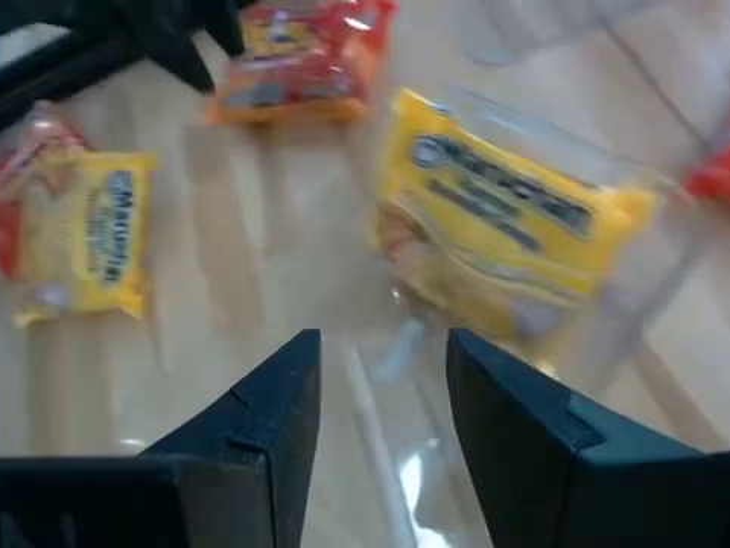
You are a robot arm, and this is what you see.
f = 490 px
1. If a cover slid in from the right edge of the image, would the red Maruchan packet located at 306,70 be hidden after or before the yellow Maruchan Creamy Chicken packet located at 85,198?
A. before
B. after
A
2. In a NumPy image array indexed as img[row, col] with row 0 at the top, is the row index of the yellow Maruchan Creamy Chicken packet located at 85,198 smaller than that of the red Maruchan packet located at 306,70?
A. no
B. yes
A
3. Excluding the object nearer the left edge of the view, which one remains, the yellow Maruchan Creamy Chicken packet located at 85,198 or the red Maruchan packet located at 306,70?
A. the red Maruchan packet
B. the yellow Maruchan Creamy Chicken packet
A
